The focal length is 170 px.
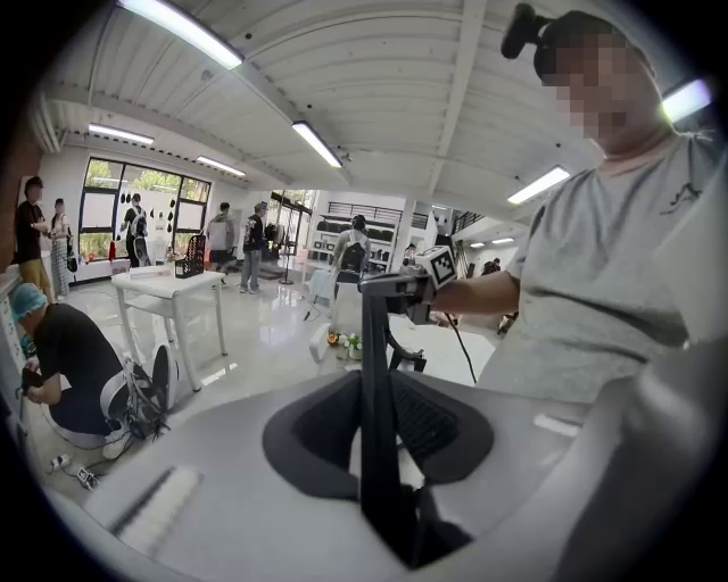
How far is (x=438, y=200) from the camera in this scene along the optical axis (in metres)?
3.476

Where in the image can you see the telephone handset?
(377, 398)

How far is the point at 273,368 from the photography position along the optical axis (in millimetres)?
1433

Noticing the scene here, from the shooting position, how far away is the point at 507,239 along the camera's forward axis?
4.144 m

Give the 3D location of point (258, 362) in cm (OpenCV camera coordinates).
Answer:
(-109.2, 74.4, 146.0)

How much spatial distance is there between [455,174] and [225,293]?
4869 millimetres

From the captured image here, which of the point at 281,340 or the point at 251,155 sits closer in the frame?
the point at 281,340

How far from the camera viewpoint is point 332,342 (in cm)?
118.3

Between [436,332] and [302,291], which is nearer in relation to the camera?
[436,332]

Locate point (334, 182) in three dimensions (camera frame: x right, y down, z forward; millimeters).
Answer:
(-842, -2692, 3909)

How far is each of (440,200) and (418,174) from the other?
2.848 feet

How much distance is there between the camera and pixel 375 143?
223.2cm

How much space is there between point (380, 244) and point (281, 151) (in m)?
2.839

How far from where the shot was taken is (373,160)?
2.794 meters

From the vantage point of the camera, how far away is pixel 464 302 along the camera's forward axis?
0.368 meters

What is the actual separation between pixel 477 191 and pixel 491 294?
3.770 metres

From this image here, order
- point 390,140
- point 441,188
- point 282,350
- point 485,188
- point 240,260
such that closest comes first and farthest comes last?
1. point 282,350
2. point 390,140
3. point 485,188
4. point 441,188
5. point 240,260

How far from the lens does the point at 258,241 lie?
2.913m
